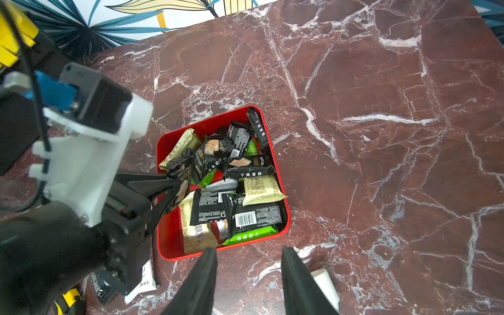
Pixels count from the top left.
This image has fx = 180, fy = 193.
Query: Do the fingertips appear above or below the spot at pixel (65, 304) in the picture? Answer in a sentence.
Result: The fingertips appear above the spot at pixel (65, 304) in the picture.
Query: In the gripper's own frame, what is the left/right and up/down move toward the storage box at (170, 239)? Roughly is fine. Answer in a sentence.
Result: Aligning the claw with the storage box at (170, 239) in gripper coordinates takes 12 cm to the left and 14 cm down.
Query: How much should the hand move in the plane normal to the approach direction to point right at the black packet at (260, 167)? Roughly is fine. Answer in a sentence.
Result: Shift 2 cm to the right and 4 cm down.
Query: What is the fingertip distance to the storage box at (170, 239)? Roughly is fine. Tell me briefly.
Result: 23 cm, roughly.
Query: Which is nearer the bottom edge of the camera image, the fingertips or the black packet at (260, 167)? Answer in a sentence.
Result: The fingertips are closer to the bottom edge than the black packet at (260, 167).
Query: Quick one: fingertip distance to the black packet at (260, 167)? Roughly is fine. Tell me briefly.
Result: Estimated at 15 cm.
